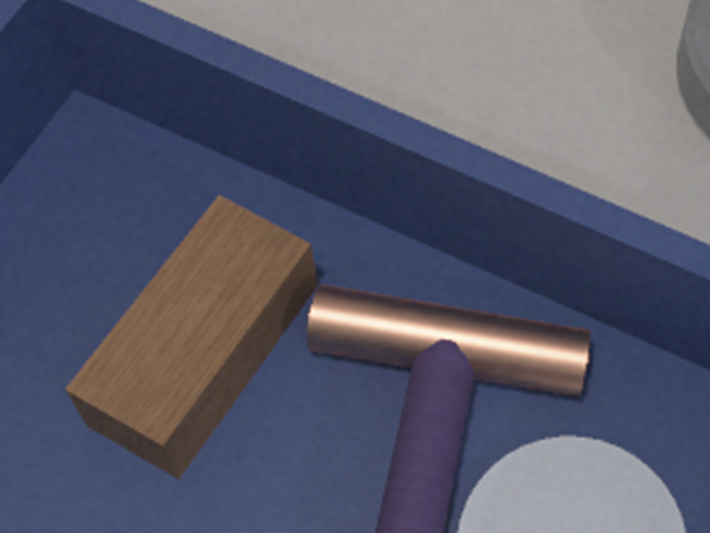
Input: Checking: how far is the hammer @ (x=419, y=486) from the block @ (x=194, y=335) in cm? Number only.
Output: 10.2
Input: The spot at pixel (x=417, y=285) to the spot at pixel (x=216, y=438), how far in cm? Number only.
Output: 10.2
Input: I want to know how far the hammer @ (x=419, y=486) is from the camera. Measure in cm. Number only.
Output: 53.7
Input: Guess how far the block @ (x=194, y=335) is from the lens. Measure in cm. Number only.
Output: 55.6
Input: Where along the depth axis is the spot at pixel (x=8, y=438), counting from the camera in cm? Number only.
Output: 58.2
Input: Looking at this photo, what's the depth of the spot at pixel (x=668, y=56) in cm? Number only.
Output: 65.4
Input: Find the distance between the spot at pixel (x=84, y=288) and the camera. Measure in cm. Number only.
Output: 61.0
